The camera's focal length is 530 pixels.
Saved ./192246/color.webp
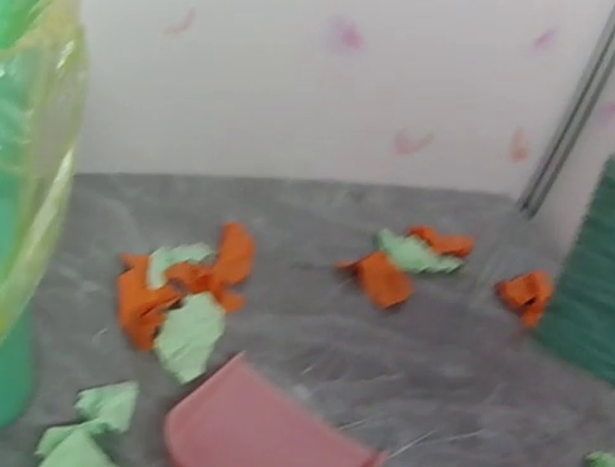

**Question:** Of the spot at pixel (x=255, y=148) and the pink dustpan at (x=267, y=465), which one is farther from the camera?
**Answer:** spot at pixel (x=255, y=148)

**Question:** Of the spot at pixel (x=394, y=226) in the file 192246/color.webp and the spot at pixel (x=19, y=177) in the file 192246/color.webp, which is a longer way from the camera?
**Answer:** spot at pixel (x=394, y=226) in the file 192246/color.webp

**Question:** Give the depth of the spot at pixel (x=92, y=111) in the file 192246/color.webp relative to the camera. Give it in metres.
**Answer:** 0.547

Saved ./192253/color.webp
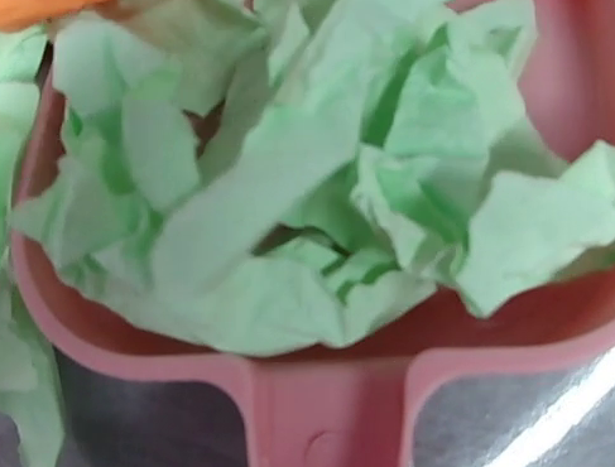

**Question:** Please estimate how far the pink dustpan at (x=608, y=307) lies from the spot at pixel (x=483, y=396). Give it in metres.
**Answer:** 0.056

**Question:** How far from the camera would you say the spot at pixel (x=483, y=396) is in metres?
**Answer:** 0.122

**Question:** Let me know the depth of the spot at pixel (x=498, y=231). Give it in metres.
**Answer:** 0.072

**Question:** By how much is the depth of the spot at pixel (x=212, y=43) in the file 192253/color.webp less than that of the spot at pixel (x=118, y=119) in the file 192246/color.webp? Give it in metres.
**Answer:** 0.449

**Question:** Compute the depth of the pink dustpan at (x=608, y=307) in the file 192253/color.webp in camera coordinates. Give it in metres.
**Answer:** 0.074

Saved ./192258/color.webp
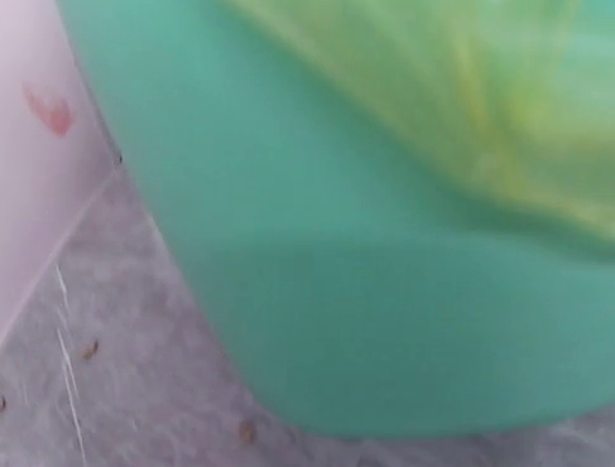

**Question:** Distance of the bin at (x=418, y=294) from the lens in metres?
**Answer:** 0.115

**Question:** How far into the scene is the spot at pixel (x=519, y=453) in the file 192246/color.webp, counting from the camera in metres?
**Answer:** 0.424

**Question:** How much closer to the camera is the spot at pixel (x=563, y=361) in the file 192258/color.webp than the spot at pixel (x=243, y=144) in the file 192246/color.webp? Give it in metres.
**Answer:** 0.516

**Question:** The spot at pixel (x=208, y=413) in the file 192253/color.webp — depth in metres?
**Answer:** 0.127

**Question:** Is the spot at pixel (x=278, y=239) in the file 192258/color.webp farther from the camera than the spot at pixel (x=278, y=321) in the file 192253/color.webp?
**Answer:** Yes.

